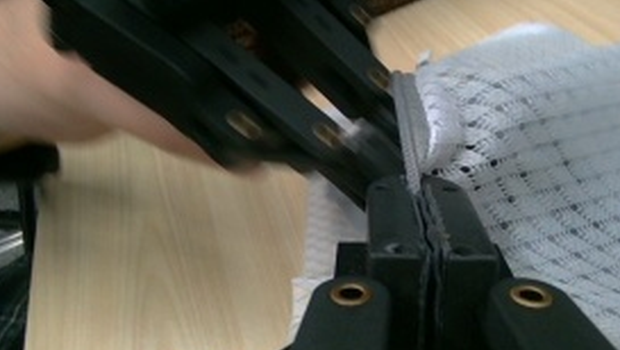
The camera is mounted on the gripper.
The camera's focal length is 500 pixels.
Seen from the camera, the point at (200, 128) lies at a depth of 131mm.
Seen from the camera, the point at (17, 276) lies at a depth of 402mm.
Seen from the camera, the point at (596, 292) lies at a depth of 166mm.
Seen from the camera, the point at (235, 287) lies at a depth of 246mm.
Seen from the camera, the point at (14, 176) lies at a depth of 253mm.
